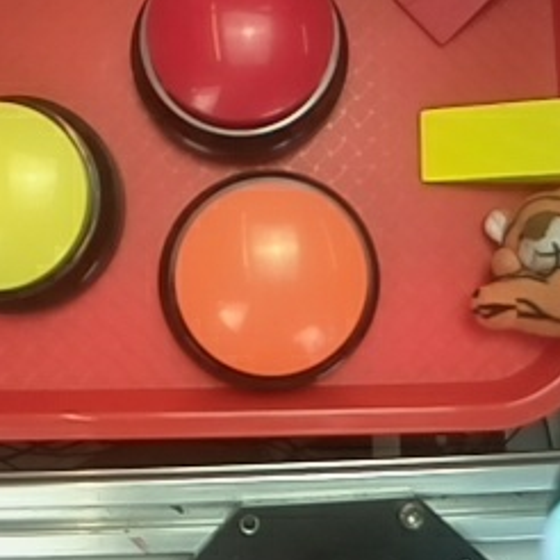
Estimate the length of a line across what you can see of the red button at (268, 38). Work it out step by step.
True size ≈ 7.9 cm
Edge pixels: (140, 38), (340, 38)
Size in the image = 340 - 140 = 200 px
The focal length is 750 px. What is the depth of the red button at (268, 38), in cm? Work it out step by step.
Depth = focal length · true size / size in the image = 750 · 7.9 / 200 = 29.6 cm
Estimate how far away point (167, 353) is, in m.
0.313
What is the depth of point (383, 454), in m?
0.315
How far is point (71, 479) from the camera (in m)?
0.301
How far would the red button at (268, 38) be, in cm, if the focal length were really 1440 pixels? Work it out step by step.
Depth = focal length · true size / size in the image = 1440 · 7.9 / 200 = 56.9 cm
